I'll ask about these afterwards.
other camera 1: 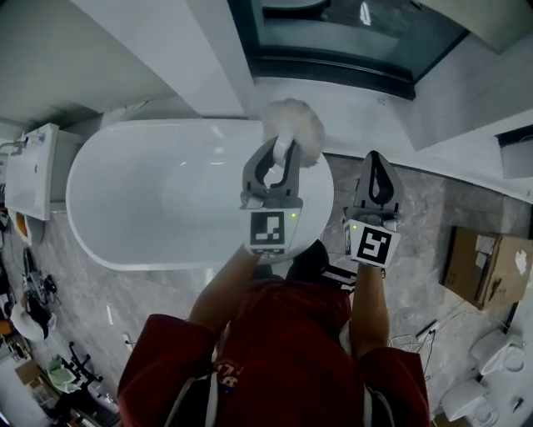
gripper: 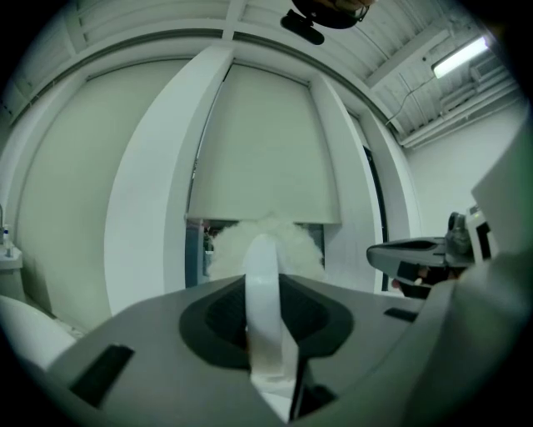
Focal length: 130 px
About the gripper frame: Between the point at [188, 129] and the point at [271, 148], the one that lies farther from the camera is the point at [271, 148].
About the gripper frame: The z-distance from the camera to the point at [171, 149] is 29.8 cm.
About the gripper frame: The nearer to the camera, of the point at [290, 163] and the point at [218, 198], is the point at [218, 198].
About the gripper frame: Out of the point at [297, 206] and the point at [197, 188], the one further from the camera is the point at [297, 206].
